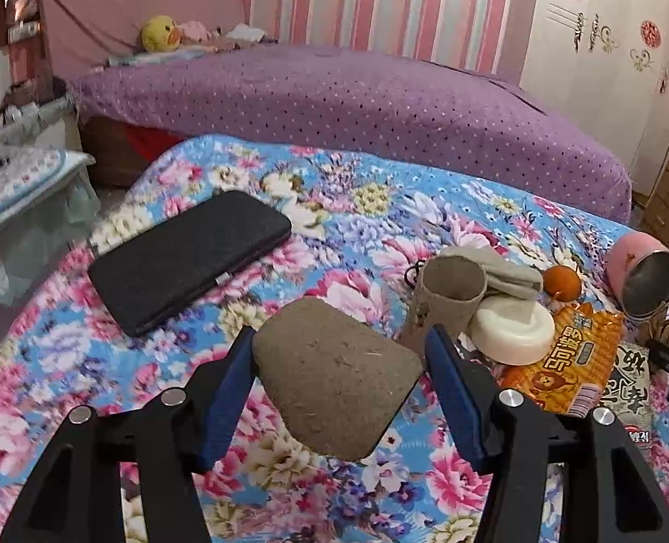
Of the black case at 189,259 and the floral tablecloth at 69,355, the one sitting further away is the black case.
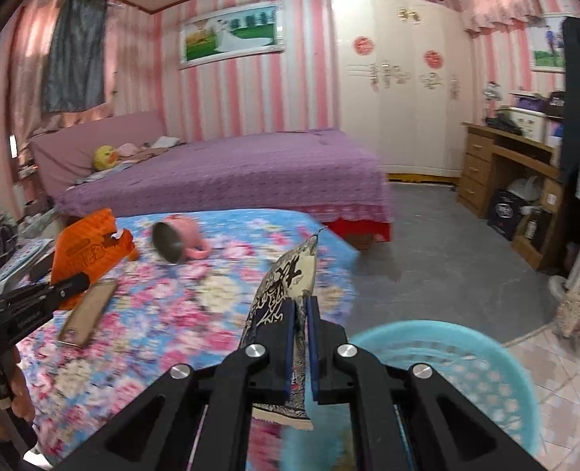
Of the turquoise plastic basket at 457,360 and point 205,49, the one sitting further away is point 205,49.
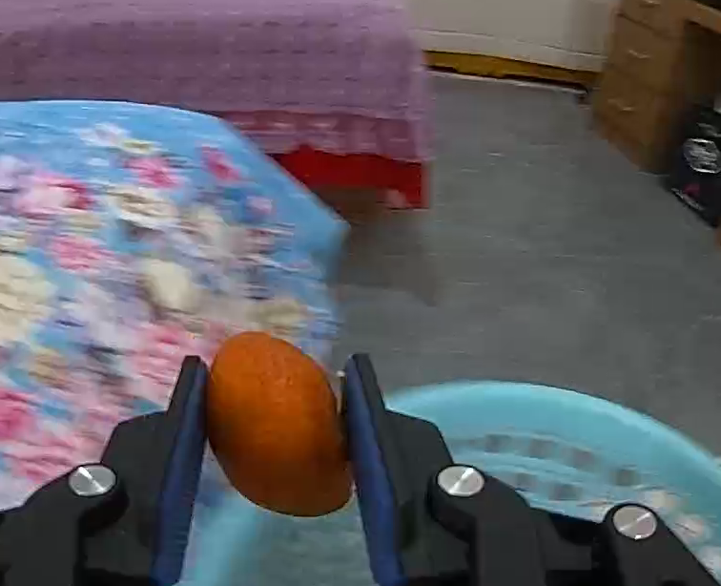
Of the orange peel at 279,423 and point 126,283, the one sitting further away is point 126,283.
